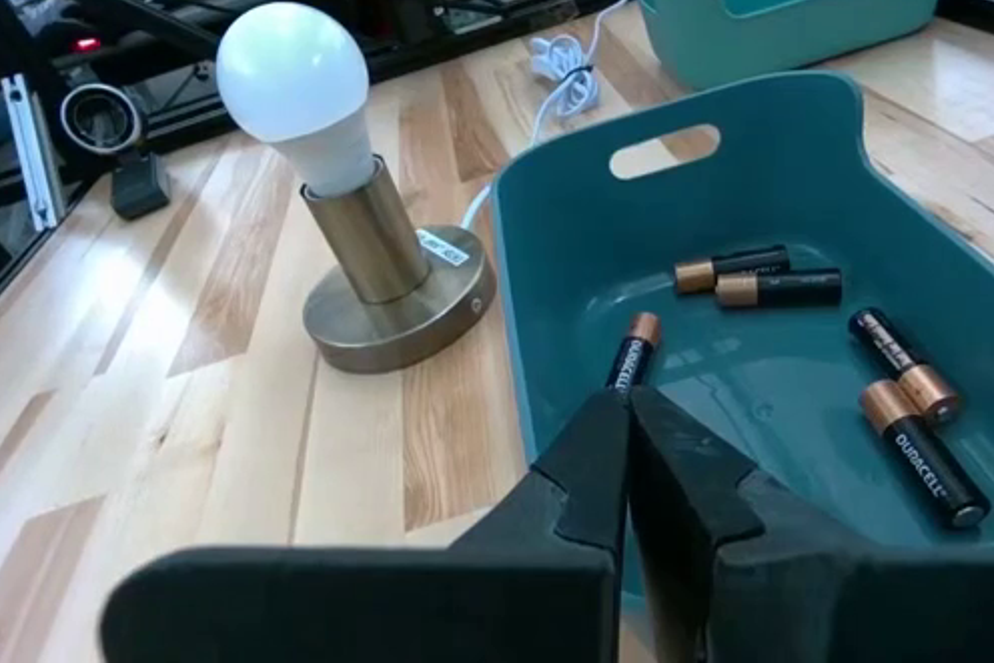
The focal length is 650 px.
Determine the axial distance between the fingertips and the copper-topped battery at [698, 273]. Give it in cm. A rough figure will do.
Approximately 17 centimetres.
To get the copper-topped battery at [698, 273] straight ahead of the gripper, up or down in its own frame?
It's down in the gripper's frame.
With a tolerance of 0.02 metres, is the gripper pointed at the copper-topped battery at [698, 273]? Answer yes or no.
No
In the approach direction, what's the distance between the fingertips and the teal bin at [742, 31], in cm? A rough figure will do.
Roughly 34 centimetres ahead of the tips.
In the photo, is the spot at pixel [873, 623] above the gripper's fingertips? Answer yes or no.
No.
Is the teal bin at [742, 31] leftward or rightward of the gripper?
Right.
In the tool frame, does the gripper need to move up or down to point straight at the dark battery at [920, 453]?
You'd move down.
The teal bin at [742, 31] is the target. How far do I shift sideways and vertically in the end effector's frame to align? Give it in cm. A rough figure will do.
Move the gripper 10 centimetres right and 7 centimetres up.
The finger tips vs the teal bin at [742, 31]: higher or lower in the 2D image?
In the 2D image, the finger tips appear lower than the teal bin at [742, 31].
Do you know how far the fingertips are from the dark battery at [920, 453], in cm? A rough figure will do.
I'd put it at 13 centimetres.
